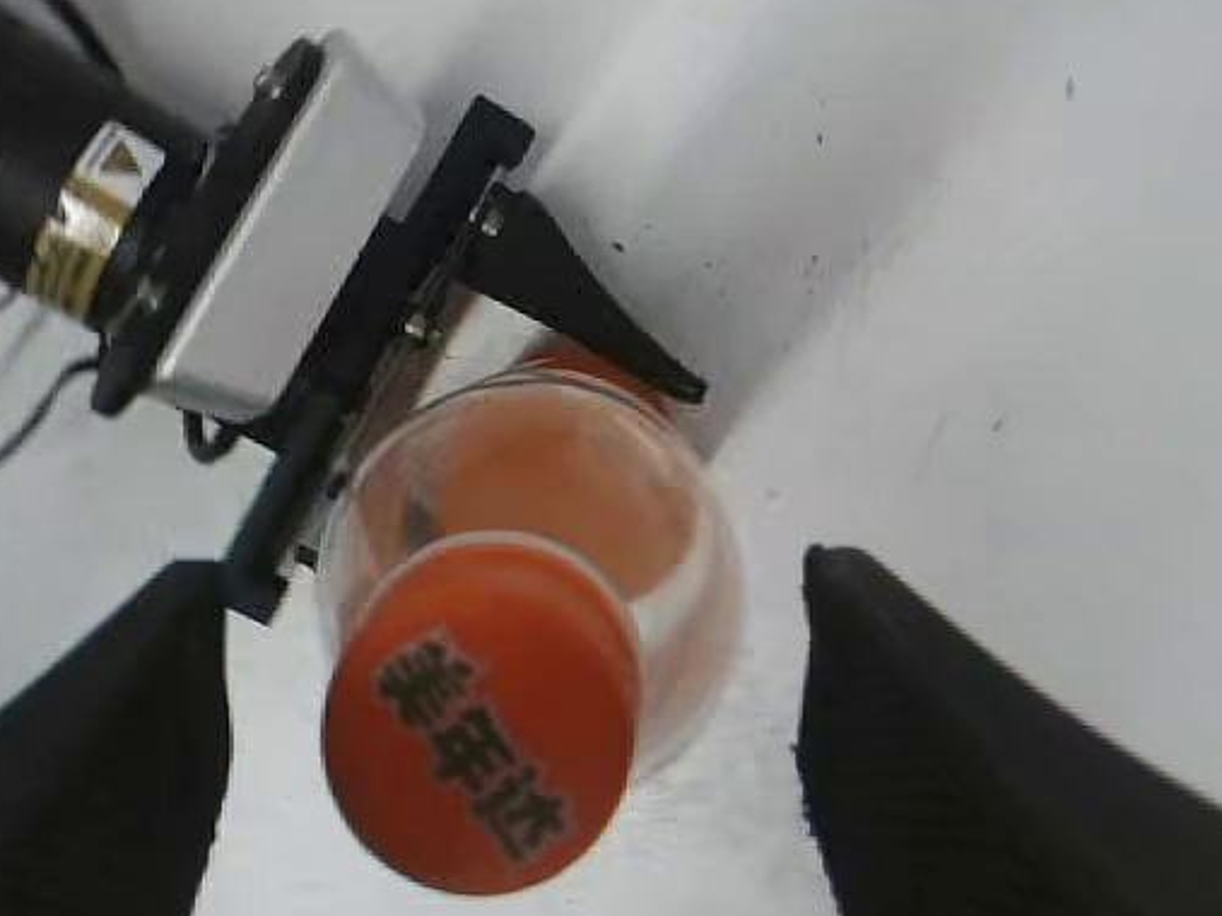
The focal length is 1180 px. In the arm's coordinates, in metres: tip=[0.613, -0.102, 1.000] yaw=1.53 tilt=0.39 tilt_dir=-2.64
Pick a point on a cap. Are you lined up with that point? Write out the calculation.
Cap: pixel (478, 714)
Where the gripper would land: (517, 651)
Offset right in the image ≈ -0.001 m
Offset up in the image ≈ -0.001 m
Image right, in the arm's axes = (cos(yaw), sin(yaw)) = (cos(1.53), sin(1.53)) = (0.041, 0.999)
Image up, in the arm's axes = (-sin(yaw), cos(yaw)) = (-0.999, 0.041)
Move = offset right * image right + offset up * image up = -0.001 * (0.041, 0.999) + (-0.001) * (-0.999, 0.041) = (0.001, -0.001) m
New position = tip + move = (0.613, -0.102) + (0.001, -0.001) = (0.614, -0.103) m
Distance to move = sqrt(0.001^2 + (-0.001)^2) = 0.001 m
Lined up (within 0.02 m)? 0.001 < 0.02, so yes
